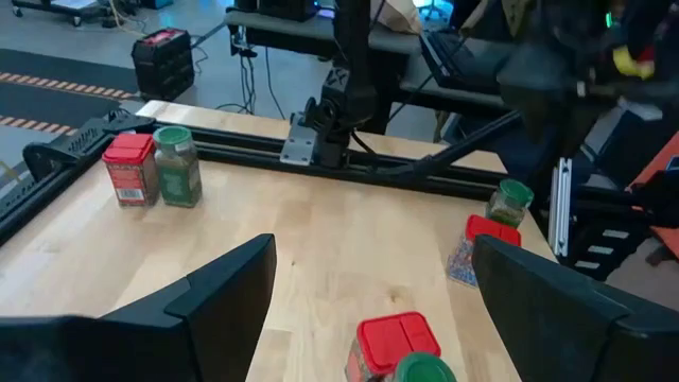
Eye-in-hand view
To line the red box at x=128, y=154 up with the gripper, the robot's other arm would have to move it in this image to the right.
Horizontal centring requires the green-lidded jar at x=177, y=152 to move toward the right.
